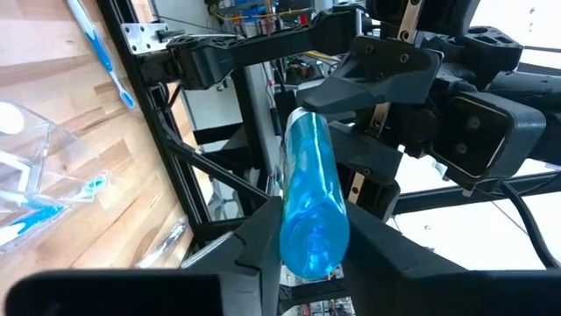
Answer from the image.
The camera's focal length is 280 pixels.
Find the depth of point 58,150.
About 33.9cm.
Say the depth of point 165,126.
Point 165,126 sits about 54.6cm away.
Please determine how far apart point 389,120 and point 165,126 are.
Estimated: 45.8cm.
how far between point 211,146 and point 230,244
I get 146.5cm.
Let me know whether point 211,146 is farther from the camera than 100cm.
yes
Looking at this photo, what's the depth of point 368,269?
It's about 7.3cm away.
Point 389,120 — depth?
20.7cm, roughly.
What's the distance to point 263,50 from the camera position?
I'd say 48.4cm.
